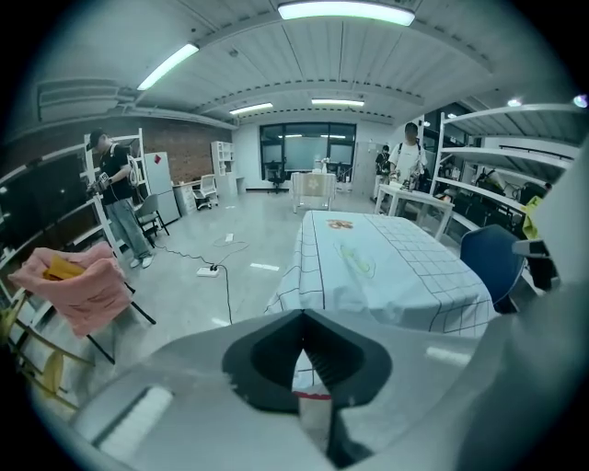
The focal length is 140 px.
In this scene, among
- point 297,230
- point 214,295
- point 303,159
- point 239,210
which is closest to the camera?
point 214,295

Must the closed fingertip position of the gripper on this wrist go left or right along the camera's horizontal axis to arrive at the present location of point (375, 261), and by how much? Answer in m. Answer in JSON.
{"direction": "right", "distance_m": 0.215}

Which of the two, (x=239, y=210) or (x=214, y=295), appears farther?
(x=239, y=210)

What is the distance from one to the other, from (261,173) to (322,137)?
220.5 centimetres

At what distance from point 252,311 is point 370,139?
4.670 metres

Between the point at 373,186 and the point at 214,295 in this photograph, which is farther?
the point at 373,186

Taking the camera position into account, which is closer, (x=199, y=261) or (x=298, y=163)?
(x=199, y=261)

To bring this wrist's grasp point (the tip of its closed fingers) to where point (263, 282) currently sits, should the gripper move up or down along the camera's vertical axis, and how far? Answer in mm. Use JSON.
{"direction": "down", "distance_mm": 295}

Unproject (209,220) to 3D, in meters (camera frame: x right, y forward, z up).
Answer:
(-1.472, 2.123, 0.280)

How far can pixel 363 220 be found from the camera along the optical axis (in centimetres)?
62.3

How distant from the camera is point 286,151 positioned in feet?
12.743

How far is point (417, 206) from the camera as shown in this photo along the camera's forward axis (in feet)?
7.188

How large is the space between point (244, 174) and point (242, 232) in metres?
3.340

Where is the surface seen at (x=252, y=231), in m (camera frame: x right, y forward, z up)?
(-0.568, 1.768, 0.070)

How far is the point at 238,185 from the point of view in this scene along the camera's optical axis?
13.525 ft

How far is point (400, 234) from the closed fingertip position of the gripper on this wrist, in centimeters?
59.0

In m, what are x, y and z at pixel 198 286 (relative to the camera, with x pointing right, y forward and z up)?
(-0.759, 0.912, -0.390)

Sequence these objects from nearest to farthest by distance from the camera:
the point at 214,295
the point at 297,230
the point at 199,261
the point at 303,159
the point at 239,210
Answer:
the point at 214,295, the point at 199,261, the point at 297,230, the point at 239,210, the point at 303,159

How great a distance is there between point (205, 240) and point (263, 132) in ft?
13.032

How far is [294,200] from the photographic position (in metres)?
2.291

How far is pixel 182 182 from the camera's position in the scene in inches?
97.69

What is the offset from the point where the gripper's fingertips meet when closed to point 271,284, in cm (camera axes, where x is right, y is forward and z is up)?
(-19.1, 87.1, -30.3)

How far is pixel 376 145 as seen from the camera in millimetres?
2955

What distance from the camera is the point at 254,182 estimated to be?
4.303 meters

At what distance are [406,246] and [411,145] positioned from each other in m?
1.840

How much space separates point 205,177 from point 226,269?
2412 mm

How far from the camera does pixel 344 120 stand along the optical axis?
3.079m
